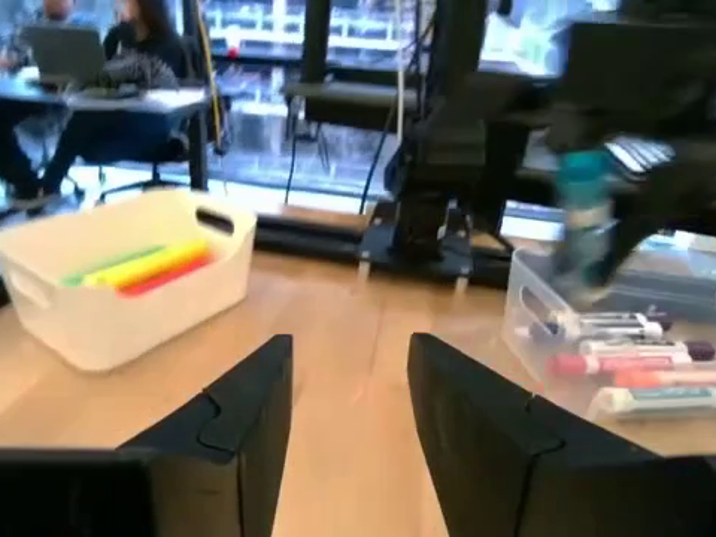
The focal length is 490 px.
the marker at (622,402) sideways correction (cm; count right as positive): 22
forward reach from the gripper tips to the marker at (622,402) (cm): 20
